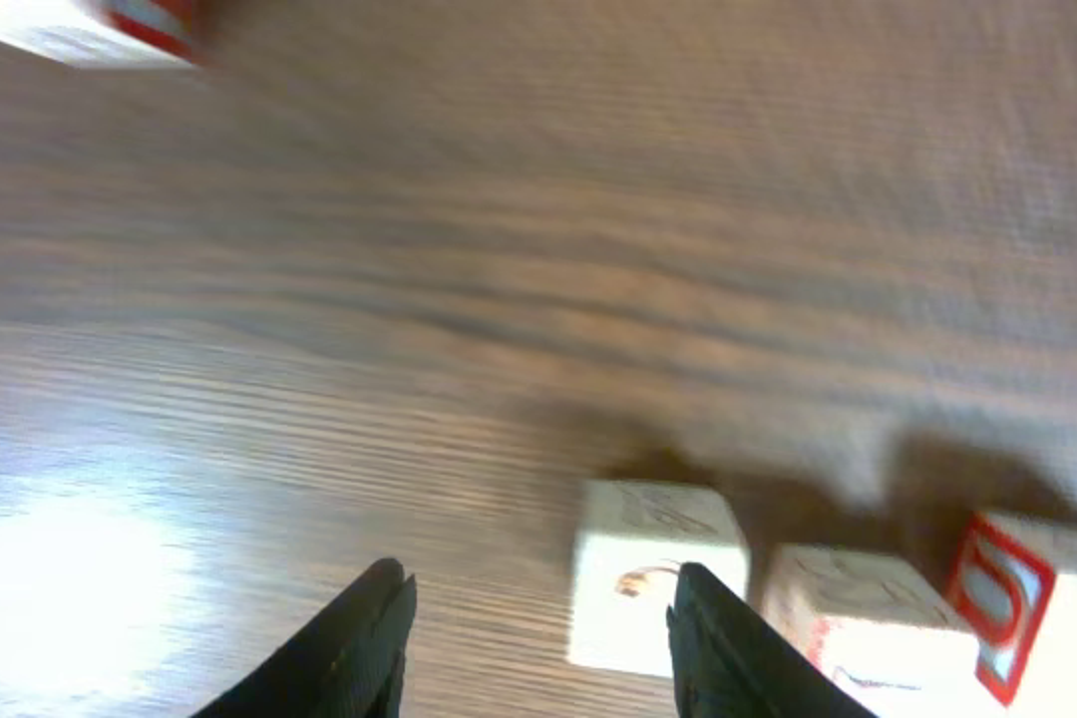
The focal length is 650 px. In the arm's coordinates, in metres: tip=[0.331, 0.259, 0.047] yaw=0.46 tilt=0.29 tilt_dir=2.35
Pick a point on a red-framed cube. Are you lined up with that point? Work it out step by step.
Red-framed cube: pixel (1002, 585)
Where the gripper would land: (560, 468)
Gap right in the picture ~ 0.091 m
Gap up in the picture ~ -0.017 m
Picture right, in the arm's axes = (cos(yaw), sin(yaw)) = (cos(0.46), sin(0.46)) = (0.896, 0.444)
Picture up, in the arm's axes = (-sin(yaw), cos(yaw)) = (-0.444, 0.896)
Move = gap right * picture right + gap up * picture up = 0.091 * (0.896, 0.444) + (-0.017) * (-0.444, 0.896) = (0.089, 0.025) m
New position = tip + move = (0.331, 0.259) + (0.089, 0.025) = (0.420, 0.284) m
Distance to move = sqrt(0.089**2 + 0.025**2) = 0.092 m
Lined up (within 0.02 m)? 0.092 >= 0.02, so no
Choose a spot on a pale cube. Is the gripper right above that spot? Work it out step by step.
Pale cube: pixel (647, 565)
Where the gripper would land: (560, 468)
Gap right in the picture ~ 0.018 m
Gap up in the picture ~ -0.010 m
Picture right, in the arm's axes = (cos(yaw), sin(yaw)) = (cos(0.46), sin(0.46)) = (0.896, 0.444)
Picture up, in the arm's axes = (-sin(yaw), cos(yaw)) = (-0.444, 0.896)
Move = gap right * picture right + gap up * picture up = 0.018 * (0.896, 0.444) + (-0.010) * (-0.444, 0.896) = (0.021, -0.001) m
New position = tip + move = (0.331, 0.259) + (0.021, -0.001) = (0.352, 0.258) m
Distance to move = sqrt(0.021**2 + (-0.001)**2) = 0.021 m
Lined up (within 0.02 m)? 0.021 >= 0.02, so no
